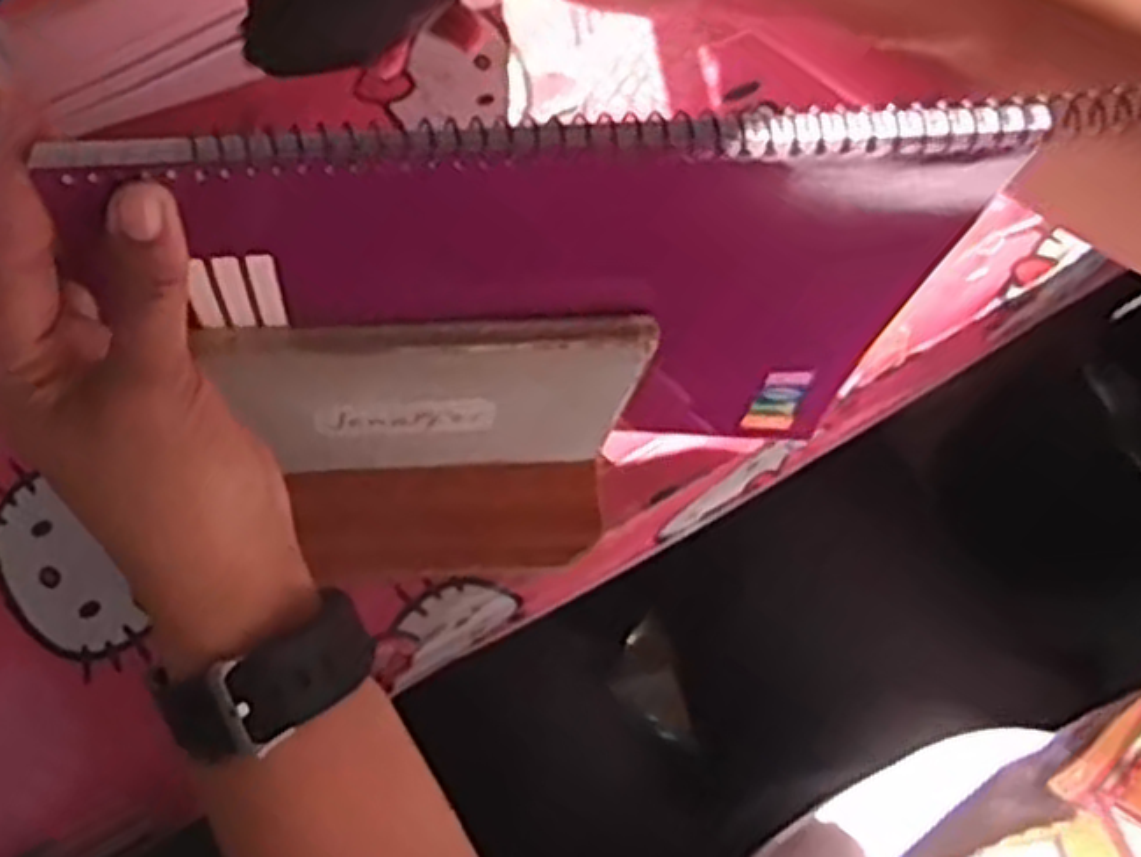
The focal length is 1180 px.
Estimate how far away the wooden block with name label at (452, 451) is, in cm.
41.8
